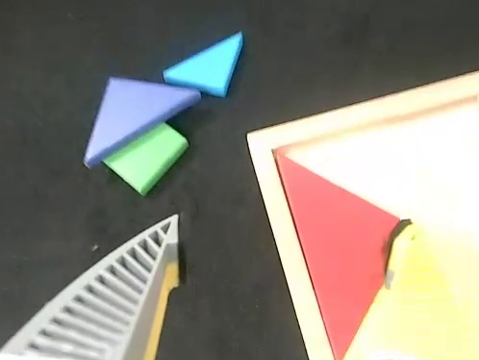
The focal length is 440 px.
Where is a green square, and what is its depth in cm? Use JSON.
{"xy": [147, 156], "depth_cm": 21.2}
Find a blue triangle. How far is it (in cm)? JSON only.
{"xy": [210, 64], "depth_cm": 22.3}
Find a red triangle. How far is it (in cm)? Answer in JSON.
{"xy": [335, 243], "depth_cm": 19.2}
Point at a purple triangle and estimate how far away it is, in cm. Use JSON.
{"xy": [134, 110], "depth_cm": 21.2}
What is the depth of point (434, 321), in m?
0.09
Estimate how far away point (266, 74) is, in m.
0.23
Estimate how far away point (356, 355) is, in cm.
18.0
